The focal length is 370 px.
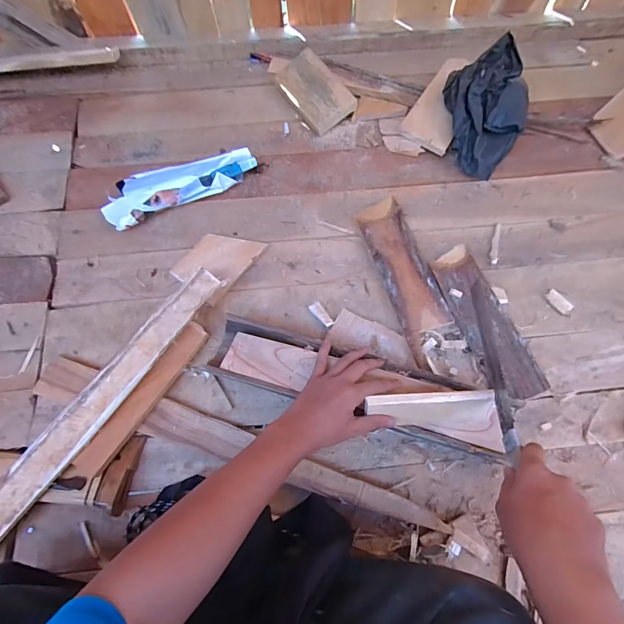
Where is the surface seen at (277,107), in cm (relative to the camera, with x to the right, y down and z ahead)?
(-7.0, -40.6, 75.5)

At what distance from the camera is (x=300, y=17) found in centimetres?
79.4

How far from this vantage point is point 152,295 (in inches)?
23.66

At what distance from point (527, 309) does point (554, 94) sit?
1.802ft

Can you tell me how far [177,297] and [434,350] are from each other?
392 mm

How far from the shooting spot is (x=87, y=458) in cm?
47.9

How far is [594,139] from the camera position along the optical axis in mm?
742

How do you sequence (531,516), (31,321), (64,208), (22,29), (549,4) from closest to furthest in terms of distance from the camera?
(531,516), (31,321), (64,208), (22,29), (549,4)

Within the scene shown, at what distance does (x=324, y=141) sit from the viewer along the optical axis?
734mm

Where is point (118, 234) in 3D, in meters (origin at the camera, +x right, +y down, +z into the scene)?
(-0.329, -0.131, 0.625)

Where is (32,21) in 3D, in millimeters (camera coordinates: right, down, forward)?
(-538, -556, 721)

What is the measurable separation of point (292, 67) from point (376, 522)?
80.7 centimetres

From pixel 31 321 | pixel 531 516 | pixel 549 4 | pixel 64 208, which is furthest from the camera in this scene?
pixel 549 4

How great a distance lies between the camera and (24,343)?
0.568 metres

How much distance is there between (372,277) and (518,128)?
36.0 centimetres

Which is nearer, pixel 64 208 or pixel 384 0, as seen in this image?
pixel 64 208

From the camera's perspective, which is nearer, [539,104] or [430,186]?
[430,186]

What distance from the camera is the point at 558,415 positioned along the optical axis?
53.5cm

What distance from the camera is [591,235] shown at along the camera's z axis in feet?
2.198

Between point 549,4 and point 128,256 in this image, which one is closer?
point 128,256

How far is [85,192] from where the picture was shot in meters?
0.669

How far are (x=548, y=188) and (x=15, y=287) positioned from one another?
37.11 inches

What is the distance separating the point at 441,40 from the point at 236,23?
0.440 metres
